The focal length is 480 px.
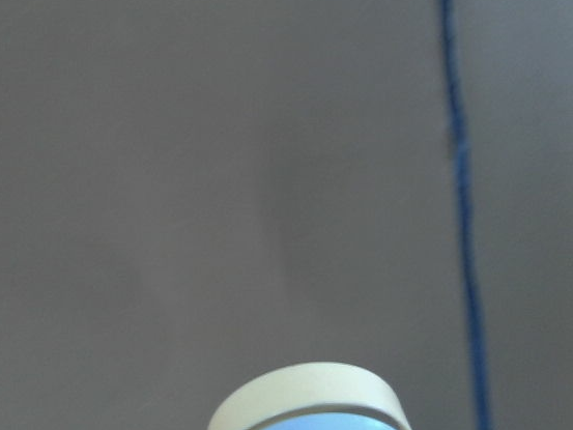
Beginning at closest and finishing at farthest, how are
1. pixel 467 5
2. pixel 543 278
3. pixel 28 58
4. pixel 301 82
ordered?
pixel 28 58
pixel 301 82
pixel 467 5
pixel 543 278

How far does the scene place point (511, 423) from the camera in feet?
0.922

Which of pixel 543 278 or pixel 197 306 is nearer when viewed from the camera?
pixel 197 306

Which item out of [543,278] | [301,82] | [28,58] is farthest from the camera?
[543,278]

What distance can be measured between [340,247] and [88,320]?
121 millimetres

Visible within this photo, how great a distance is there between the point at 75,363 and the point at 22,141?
0.314 ft

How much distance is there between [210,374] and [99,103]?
0.131 metres

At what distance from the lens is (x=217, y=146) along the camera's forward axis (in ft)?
0.710

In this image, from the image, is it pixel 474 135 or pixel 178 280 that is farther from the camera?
pixel 474 135

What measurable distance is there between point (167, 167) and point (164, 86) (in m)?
0.035

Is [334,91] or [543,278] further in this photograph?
[543,278]

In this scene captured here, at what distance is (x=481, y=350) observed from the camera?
0.890ft

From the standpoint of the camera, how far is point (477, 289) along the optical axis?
26.7cm

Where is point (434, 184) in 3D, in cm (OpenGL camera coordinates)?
(7.7, 1.6, -25.4)

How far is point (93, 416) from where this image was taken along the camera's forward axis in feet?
0.682

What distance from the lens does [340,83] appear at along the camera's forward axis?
0.767ft

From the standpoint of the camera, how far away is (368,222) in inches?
9.57

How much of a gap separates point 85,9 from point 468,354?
25.5 cm

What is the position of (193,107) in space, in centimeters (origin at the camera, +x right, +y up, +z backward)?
(-4.1, 4.7, -21.2)

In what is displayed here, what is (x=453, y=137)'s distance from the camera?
25.6 cm

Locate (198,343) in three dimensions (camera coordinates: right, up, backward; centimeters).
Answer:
(-4.1, -5.9, -22.1)

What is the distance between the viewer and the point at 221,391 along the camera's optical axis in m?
0.226

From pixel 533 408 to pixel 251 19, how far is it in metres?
0.268
